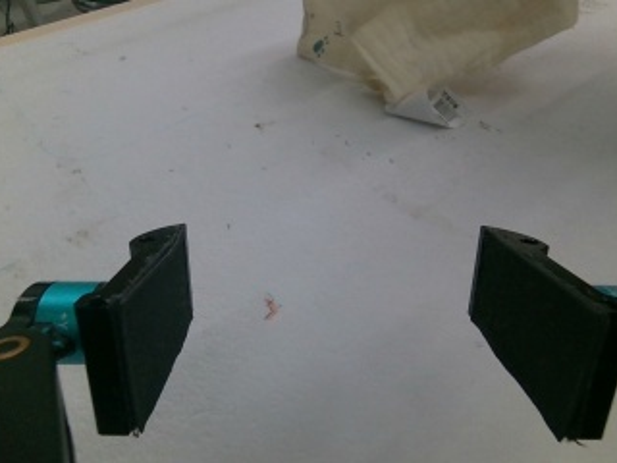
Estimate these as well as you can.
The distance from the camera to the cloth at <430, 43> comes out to 10.9 inches.
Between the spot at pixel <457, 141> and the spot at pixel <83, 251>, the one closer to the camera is the spot at pixel <83, 251>.
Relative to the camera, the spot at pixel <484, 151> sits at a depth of 10.2 inches.
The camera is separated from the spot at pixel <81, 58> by 13.3 inches.
